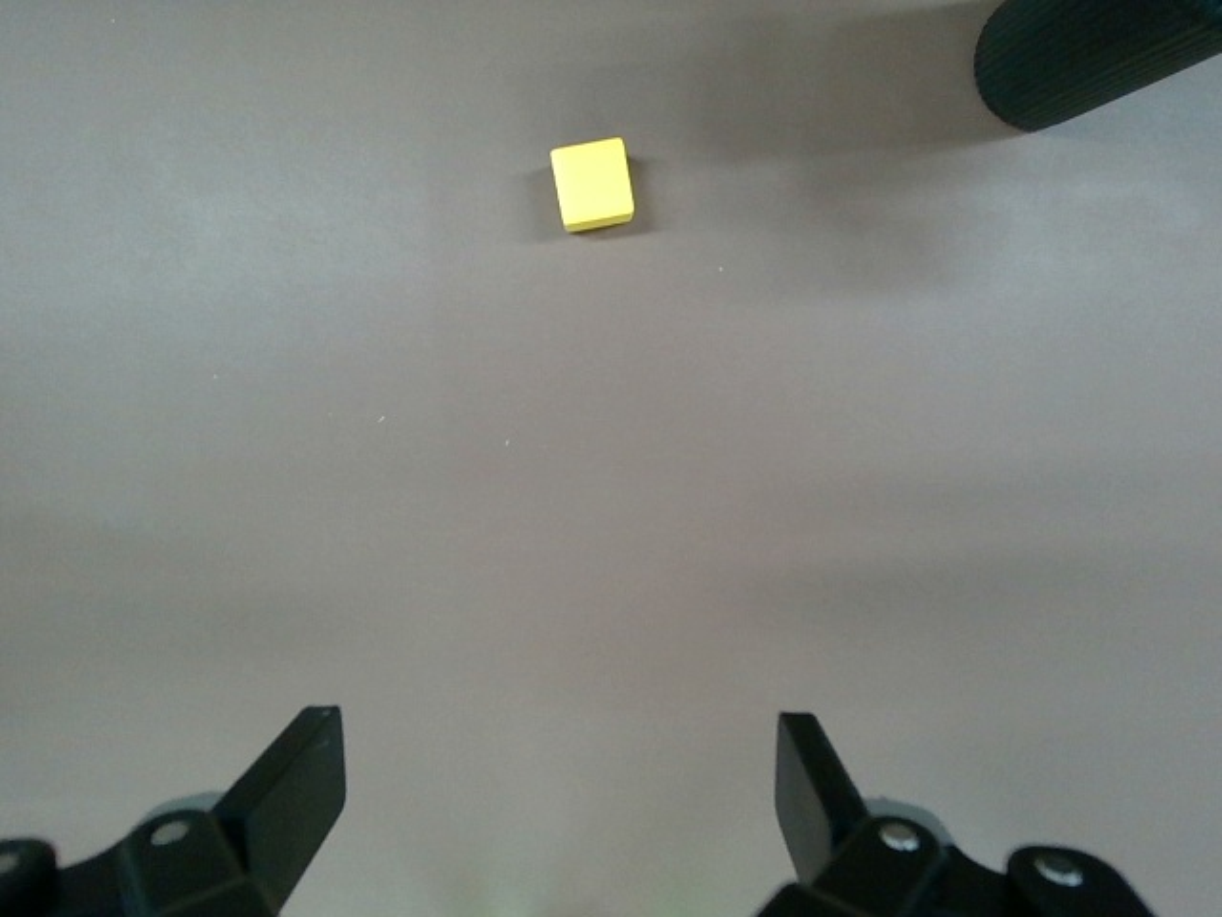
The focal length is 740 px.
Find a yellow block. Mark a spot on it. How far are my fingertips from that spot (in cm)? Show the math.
Where the fingertips would meet: at (567, 730), depth ≈ 16.4 cm
Yellow block: at (592, 170), depth ≈ 49.5 cm
Ahead = object depth − fingertip depth = 49.5 − 16.4 = 33.1 cm
Right of the fingertips ≈ -0.5 cm
Down from the fingertips ≈ -25.5 cm
Distance = √(ahead² + right² + down²) = √(33.1² + (-0.5)² + (-25.5)²) = 41.8 cm
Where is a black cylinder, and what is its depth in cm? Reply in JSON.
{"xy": [1054, 58], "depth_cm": 44.9}
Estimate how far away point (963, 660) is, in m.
0.619
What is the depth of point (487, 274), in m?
0.556
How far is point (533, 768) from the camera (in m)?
0.633
